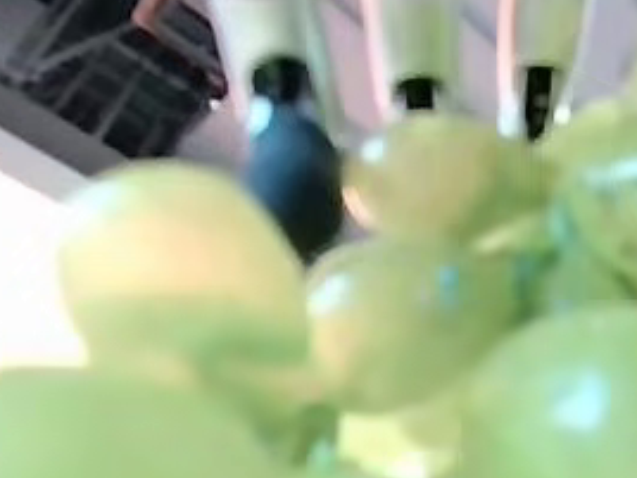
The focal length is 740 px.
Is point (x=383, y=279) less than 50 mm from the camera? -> nope
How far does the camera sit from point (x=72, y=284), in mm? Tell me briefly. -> Point (x=72, y=284) has a depth from the camera of 86 mm.
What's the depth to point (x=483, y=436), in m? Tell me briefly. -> The camera is separated from point (x=483, y=436) by 0.074 m.
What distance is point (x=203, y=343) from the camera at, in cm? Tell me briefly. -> In this image, the depth of point (x=203, y=343) is roughly 8.0 cm.
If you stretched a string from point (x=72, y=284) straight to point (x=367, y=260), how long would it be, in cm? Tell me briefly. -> Straight-line distance, point (x=72, y=284) to point (x=367, y=260): 3.6 cm.
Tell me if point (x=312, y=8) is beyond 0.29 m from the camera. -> nope
